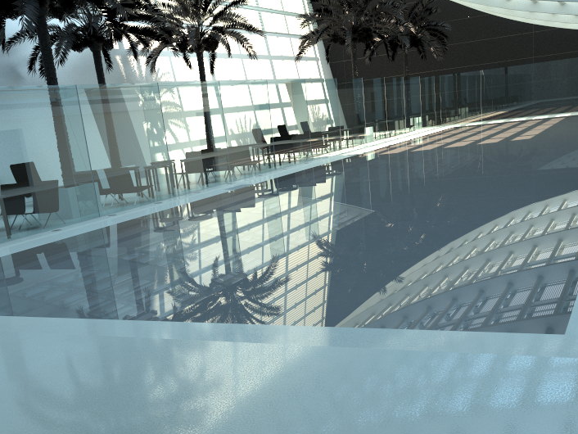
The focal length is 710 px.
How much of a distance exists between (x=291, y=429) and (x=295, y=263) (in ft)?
15.4

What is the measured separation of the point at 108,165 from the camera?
15.5 m

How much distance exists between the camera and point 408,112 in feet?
117

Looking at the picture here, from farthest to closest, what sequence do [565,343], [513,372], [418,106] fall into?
[418,106] > [565,343] > [513,372]

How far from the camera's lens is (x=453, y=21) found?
4173cm

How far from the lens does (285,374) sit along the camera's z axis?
456 centimetres

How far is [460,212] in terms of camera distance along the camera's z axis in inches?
423

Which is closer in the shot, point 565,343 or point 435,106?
point 565,343

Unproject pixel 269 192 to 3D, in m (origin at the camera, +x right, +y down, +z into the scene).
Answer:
(-0.44, -0.53, 16.59)

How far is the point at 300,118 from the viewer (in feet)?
80.4

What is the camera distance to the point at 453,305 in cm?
591

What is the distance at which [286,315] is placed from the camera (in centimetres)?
614

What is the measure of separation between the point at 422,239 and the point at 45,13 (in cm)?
1038

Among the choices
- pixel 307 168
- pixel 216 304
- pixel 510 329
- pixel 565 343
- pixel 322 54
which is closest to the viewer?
pixel 565 343

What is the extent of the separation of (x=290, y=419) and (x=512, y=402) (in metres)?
1.21

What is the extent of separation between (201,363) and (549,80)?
37517 millimetres

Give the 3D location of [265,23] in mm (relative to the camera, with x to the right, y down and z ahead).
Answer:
(-1234, -9732, 38778)

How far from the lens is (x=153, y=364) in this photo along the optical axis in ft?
16.5

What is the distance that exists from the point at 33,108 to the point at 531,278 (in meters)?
10.3

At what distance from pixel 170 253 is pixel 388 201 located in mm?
4479

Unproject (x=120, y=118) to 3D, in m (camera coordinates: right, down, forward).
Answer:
(-3.66, -2.11, 15.97)

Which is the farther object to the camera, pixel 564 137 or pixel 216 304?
pixel 564 137

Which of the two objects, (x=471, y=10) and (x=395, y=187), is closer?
(x=395, y=187)
